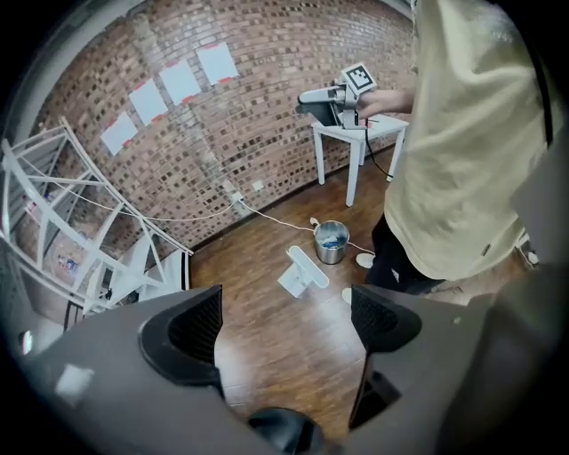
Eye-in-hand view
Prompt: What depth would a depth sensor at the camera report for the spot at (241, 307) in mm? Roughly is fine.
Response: The spot at (241, 307) sits about 1007 millimeters away.

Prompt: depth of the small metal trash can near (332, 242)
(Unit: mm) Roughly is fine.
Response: Roughly 1126 millimeters.

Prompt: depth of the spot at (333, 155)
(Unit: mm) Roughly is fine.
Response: Roughly 1531 millimeters from the viewpoint.

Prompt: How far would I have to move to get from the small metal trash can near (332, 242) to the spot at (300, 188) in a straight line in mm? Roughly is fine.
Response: About 828 millimeters apart.

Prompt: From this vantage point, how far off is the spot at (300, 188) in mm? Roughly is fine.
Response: The depth is 1653 millimeters.

